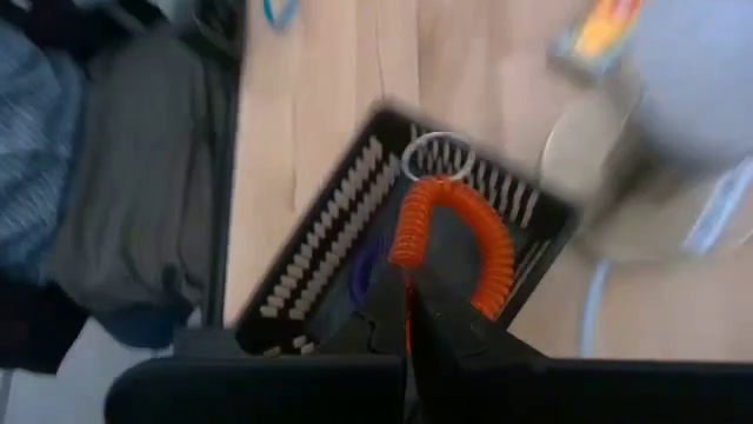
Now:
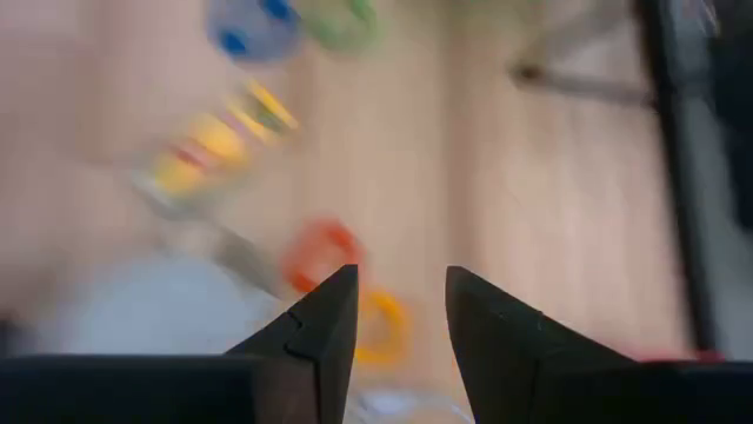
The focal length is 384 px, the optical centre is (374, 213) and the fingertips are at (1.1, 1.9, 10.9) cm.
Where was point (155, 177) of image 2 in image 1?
[574, 35]
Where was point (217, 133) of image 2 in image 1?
out of view
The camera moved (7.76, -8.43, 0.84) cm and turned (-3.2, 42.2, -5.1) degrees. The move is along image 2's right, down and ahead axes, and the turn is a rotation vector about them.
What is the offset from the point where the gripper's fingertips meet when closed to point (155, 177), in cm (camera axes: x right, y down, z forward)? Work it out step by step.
In image 1: (574, 35)
Lens distortion: small
Corrected for the turn = (574, 35) rotated by (3.2, -42.2, 5.1) degrees = (290, 31)
Parallax in y = 31 - 177 = -146 px
Pixels from centre = 31 - 213 = -182 px
Depth = (focal length × move down - pixels from centre × move ahead) / parallax = (384 × (-8.43) - (-182) × 0.84) / (-146) = (-3237.12 - (-152.88)) / (-146) = -3084.24 / (-146) = 21.1 cm
Right of the camera = (x - centre x) × depth / focal length = (155 - 374) × 21.1 / 384 = -12.0 cm
Down from the camera = (y - centre y) × depth / focal length = (177 - 213) × 21.1 / 384 = -2.0 cm
Offset = (right, down, depth) - fingertips = (-12.0, -2.0, 21.1) - (1.1, 1.9, 10.9) = (-13.1, -3.9, 10.2) cm
Between the fingers? no
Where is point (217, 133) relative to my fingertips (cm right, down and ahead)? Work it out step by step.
In image 1: out of view, so can't triangulate
Depth ≈ 23.0 cm
Right of the camera = (x - centre x) × depth / focal length = (217 - 374) × 23.0 / 384 = -9.4 cm
Down from the camera = (y - centre y) × depth / focal length = (133 - 213) × 23.0 / 384 = -4.8 cm
Offset = (right, down, depth) - fingertips = (-9.4, -4.8, 23.0) - (1.1, 1.9, 10.9) = (-10.5, -6.7, 12.1) cm
Between the fingers? no
